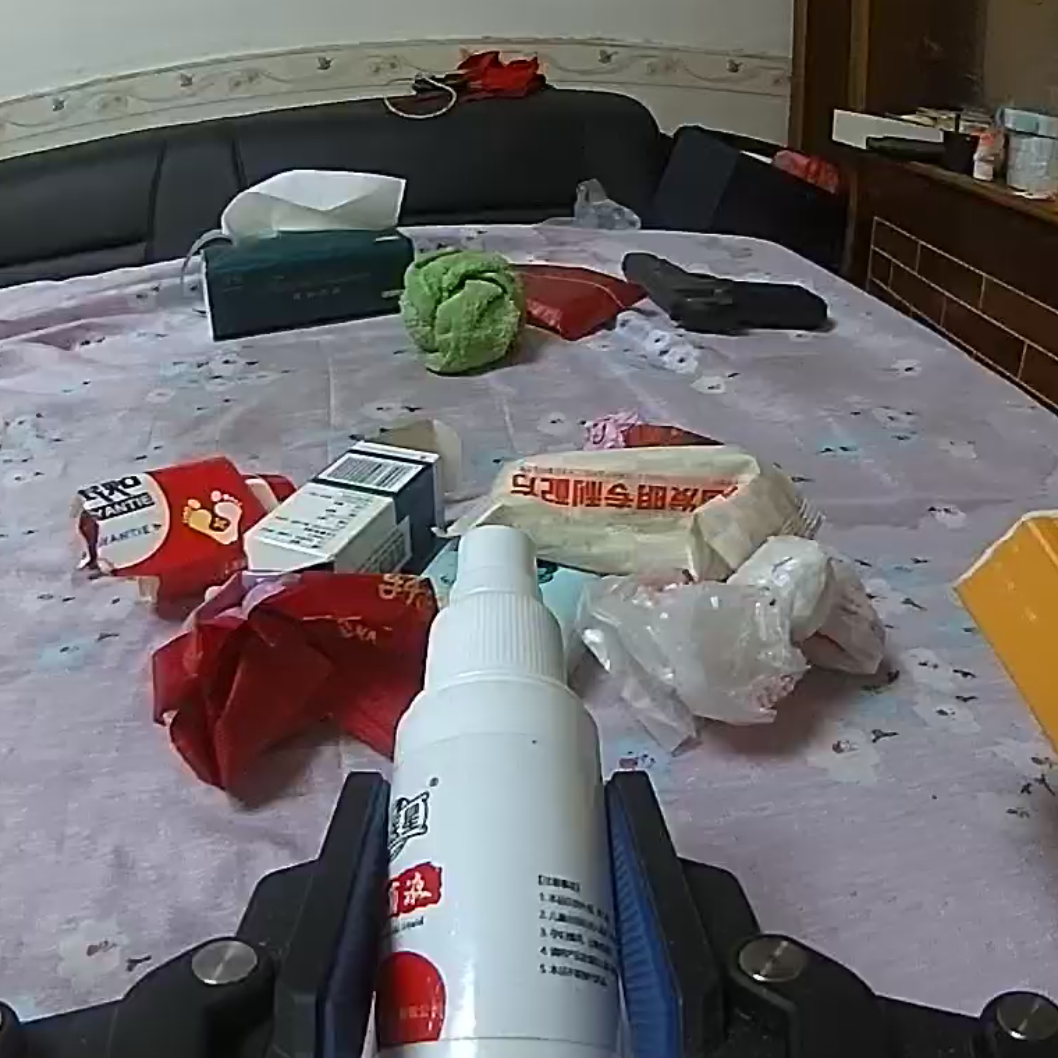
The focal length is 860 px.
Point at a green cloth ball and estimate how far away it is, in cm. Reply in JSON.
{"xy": [460, 312], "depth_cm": 45.7}
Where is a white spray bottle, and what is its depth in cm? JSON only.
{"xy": [499, 876], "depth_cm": 9.3}
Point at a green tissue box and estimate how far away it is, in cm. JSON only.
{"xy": [311, 277], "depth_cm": 53.3}
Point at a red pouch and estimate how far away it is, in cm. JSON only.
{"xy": [575, 298], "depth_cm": 54.1}
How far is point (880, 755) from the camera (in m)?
0.225
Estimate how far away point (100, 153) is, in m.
1.388
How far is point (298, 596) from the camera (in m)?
0.216
